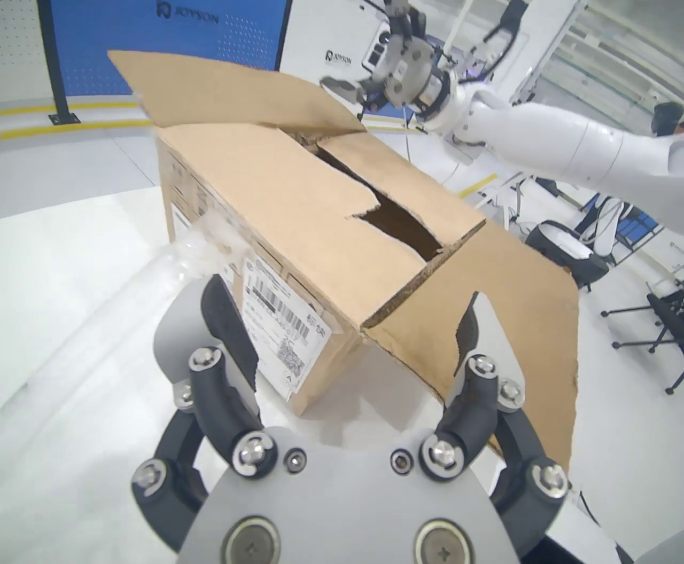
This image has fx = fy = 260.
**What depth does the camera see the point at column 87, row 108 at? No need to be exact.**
about 1.4m

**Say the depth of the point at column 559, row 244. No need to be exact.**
about 2.2m

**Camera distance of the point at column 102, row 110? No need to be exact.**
about 1.5m

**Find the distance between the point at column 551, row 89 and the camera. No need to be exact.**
about 5.5m

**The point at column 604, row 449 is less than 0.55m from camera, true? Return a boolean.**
false

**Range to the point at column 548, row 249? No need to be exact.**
about 2.3m

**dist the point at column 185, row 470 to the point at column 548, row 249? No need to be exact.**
about 2.9m

